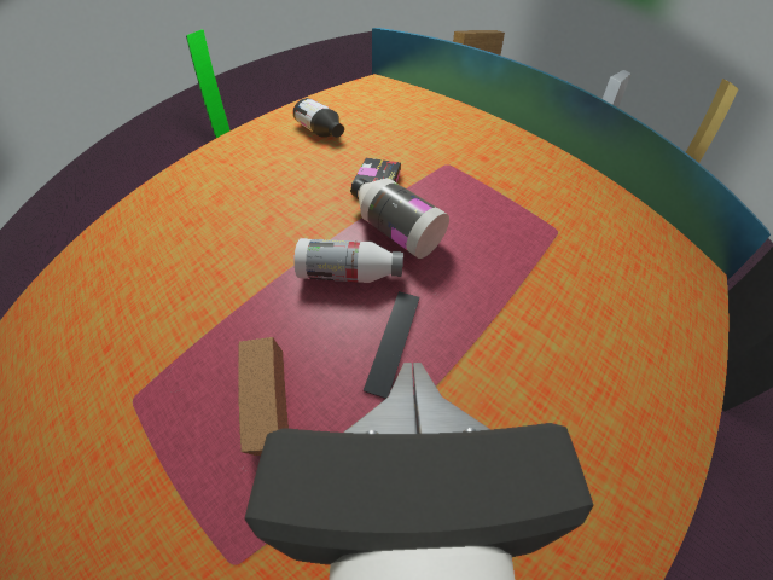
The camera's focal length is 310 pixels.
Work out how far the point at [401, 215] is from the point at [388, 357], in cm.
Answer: 17.2 centimetres
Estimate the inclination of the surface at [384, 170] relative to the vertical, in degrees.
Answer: 90 deg
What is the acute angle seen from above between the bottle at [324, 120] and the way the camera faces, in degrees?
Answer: 40 deg
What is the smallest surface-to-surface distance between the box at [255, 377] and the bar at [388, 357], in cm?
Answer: 8.4 centimetres
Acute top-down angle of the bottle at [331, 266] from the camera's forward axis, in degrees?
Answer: 87 deg
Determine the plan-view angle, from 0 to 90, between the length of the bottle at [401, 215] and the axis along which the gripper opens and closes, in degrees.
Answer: 44 deg
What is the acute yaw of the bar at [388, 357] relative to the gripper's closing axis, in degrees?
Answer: 73 deg
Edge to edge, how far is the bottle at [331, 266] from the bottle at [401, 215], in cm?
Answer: 1.1 centimetres
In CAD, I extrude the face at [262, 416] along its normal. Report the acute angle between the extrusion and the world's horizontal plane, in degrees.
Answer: 90 deg
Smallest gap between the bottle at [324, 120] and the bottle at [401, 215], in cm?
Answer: 19.3 centimetres
